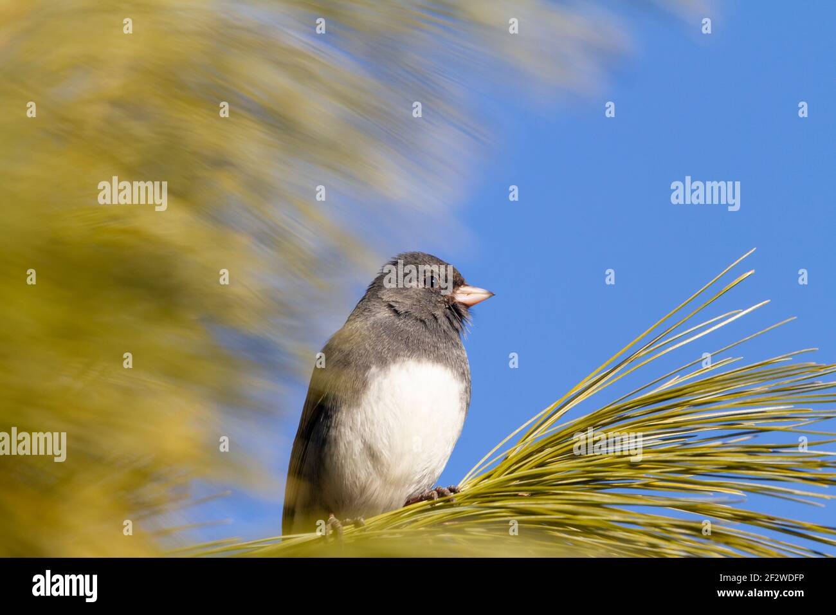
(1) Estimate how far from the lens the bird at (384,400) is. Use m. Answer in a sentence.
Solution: The estimated depth of the bird at (384,400) from the camera is 0.421 meters.
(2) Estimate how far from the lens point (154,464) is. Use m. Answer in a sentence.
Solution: The estimated depth of point (154,464) from the camera is 0.241 meters.
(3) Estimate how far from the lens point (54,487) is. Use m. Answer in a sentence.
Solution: The estimated depth of point (54,487) from the camera is 0.238 meters.
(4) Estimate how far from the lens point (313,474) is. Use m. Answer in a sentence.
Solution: The estimated depth of point (313,474) from the camera is 0.443 meters.
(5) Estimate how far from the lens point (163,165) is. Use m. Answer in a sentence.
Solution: The estimated depth of point (163,165) from the camera is 0.254 meters.
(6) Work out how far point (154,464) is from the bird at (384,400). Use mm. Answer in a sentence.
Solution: The Euclidean distance from point (154,464) to the bird at (384,400) measures 185 millimeters.
